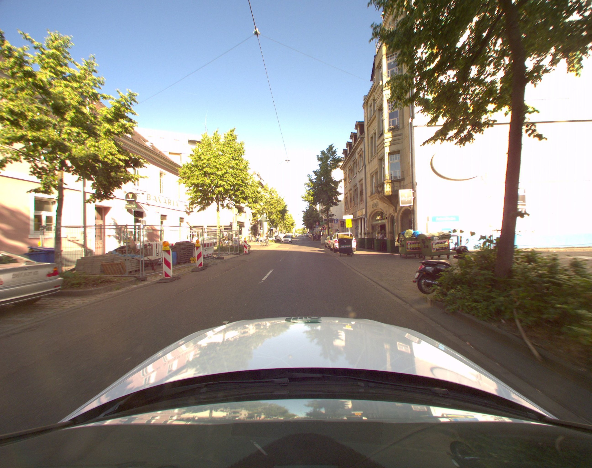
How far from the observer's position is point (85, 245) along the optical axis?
12672 mm

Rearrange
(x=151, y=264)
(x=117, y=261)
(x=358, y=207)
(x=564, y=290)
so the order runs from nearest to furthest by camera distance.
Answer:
(x=564, y=290) → (x=117, y=261) → (x=151, y=264) → (x=358, y=207)

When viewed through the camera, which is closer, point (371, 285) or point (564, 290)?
point (564, 290)

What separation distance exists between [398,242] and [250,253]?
12057mm

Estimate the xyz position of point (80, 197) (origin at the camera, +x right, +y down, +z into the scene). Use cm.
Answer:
(-1235, -196, 1245)

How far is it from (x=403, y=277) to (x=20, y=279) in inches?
382

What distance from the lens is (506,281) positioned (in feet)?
12.5

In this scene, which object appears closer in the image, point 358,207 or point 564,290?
point 564,290

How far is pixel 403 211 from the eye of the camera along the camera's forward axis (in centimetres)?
1614

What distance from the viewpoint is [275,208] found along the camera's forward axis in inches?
1820

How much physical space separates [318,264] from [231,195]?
12542 mm

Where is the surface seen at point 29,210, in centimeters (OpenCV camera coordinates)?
(-1239, -101, 1013)

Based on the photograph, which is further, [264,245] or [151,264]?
[264,245]

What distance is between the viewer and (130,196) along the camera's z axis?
50.7 feet

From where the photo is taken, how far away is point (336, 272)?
357 inches

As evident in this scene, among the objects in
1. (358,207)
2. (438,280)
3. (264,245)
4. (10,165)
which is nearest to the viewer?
(438,280)

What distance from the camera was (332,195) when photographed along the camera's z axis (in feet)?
87.7

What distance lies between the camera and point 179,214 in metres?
22.5

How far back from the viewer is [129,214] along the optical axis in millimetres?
15976

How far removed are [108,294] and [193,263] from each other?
6.41 m

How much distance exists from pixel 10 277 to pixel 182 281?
12.7 feet

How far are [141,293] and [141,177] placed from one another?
428 cm

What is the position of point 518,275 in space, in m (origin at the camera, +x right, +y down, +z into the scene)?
(3.26, 0.63, 3.31)
